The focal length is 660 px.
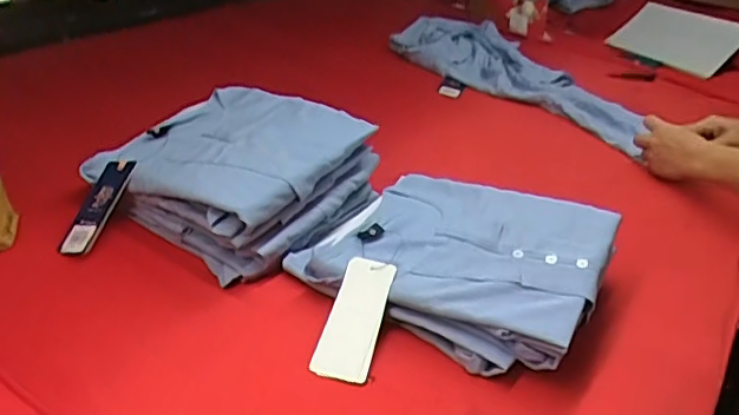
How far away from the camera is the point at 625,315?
2.248 ft

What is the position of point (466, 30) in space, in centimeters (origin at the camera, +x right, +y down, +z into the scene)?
(20.5, -37.4, 138.3)

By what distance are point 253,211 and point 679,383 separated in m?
0.43

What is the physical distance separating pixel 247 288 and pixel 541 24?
108.9 centimetres

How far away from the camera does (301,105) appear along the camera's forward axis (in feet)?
2.57

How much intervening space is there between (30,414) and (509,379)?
0.39m

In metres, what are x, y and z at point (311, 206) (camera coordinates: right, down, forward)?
(-0.063, -0.001, 0.704)

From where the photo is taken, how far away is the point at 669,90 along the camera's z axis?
133.6 cm

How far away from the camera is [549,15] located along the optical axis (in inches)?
58.45

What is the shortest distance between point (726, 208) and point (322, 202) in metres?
0.55

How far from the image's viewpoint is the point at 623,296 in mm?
711

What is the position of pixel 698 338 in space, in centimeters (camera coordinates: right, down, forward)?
(33.4, 13.4, 66.8)

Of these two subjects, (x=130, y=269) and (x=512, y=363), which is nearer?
(x=512, y=363)

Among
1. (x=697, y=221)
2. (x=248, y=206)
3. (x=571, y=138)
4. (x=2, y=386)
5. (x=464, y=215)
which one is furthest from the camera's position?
(x=571, y=138)

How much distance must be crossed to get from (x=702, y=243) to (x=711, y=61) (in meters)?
1.05

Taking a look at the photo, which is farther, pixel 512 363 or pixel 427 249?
pixel 427 249

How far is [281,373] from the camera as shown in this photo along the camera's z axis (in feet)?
1.88

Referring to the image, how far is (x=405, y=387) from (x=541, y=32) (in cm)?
113.4

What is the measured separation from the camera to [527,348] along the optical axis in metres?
0.57

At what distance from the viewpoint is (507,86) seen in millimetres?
1153

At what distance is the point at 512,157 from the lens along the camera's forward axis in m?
1.17

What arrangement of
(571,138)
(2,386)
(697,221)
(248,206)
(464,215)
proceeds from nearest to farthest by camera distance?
(2,386), (248,206), (464,215), (697,221), (571,138)

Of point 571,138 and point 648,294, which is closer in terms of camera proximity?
point 648,294
